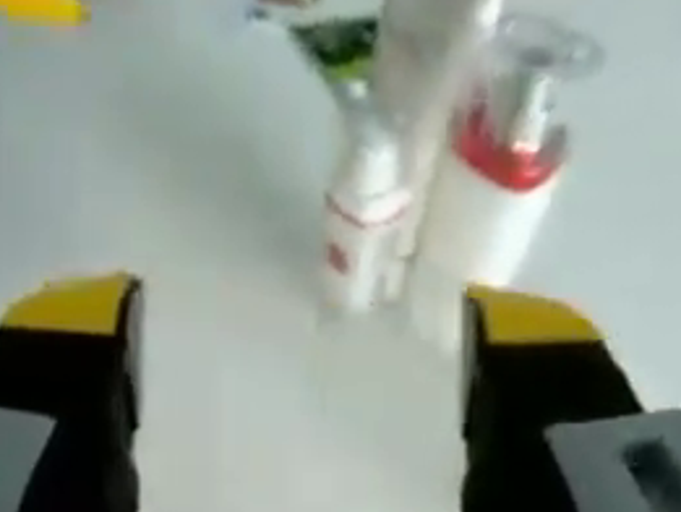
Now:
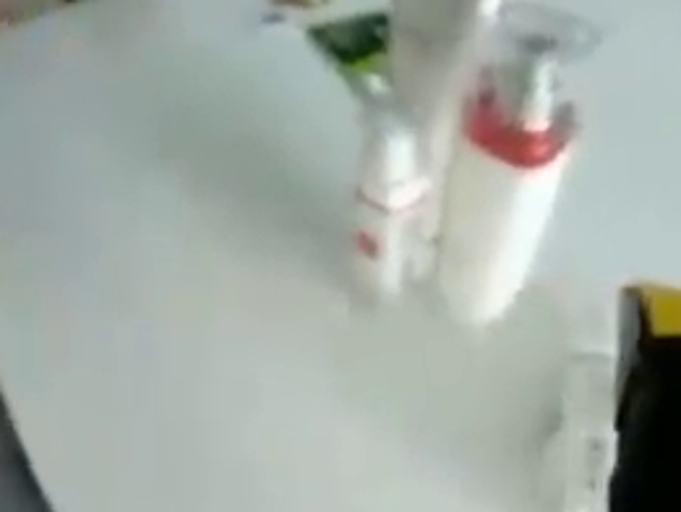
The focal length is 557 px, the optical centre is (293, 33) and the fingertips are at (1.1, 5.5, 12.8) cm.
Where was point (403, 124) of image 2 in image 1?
[385, 133]
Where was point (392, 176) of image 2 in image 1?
[370, 188]
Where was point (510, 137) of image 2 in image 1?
[498, 156]
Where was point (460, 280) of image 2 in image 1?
[435, 302]
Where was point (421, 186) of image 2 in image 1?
[400, 201]
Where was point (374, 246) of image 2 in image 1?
[344, 260]
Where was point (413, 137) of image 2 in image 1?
[395, 148]
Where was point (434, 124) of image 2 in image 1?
[419, 136]
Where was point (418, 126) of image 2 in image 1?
[402, 137]
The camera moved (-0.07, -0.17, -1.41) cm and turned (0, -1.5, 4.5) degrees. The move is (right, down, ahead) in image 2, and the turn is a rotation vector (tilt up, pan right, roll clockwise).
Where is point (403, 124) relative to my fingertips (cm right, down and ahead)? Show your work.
Same point in image 1: (385, 133)
Lens distortion: small
Without the rotation = (385, 133) rotated by (0, 1.5, -4.5) degrees = (408, 125)
Parallax in x = 408 - 403 = 5 px, too small to triangulate
Estimated depth ≈ 21.8 cm
Right of the camera = (x - centre x) × depth / focal length = (403 - 293) × 21.8 / 557 = 4.3 cm
Down from the camera = (y - centre y) × depth / focal length = (124 - 33) × 21.8 / 557 = 3.6 cm
Offset = (right, down, depth) - fingertips = (4.3, 3.6, 21.8) - (1.1, 5.5, 12.8) = (3.2, -1.9, 9.0) cm
Between the fingers? no
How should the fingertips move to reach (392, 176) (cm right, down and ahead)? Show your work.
Same point in image 1: (370, 188)
Lens distortion: small
Without the rotation = (370, 188) rotated by (0, 1.5, -4.5) degrees = (397, 182)
Parallax in y = 182 - 176 = 6 px, too small to triangulate
Estimated depth ≈ 22.1 cm
Right of the camera ≈ 4.1 cm
Down from the camera ≈ 5.9 cm
Offset = (right, down, depth) - fingertips = (4.1, 5.9, 22.1) - (1.1, 5.5, 12.8) = (3.0, 0.4, 9.3) cm
Between the fingers? no
